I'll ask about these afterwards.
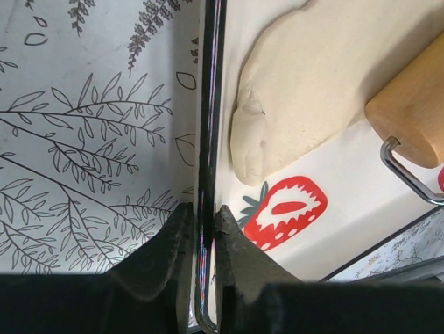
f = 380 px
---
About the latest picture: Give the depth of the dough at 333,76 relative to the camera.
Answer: 15.2 centimeters
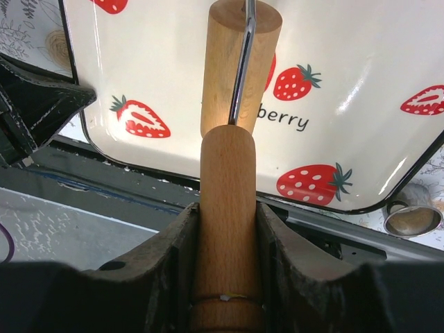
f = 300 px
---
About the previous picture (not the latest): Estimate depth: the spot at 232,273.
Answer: 7.8 centimeters
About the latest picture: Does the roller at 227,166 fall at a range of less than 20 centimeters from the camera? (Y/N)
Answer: Y
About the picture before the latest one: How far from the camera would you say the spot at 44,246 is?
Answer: 12.0 centimeters
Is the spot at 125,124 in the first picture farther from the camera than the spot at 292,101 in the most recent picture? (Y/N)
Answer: N
